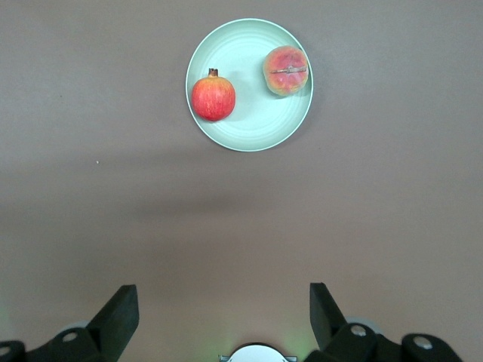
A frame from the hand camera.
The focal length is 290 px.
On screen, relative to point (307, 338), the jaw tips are higher.
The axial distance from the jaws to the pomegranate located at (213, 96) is 339 millimetres.
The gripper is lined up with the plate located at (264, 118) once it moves 54 millimetres right and 133 millimetres up.
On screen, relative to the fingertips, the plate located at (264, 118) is higher.
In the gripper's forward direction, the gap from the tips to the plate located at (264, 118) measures 400 millimetres.
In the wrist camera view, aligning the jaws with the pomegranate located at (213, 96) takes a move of 35 millimetres left and 164 millimetres up.
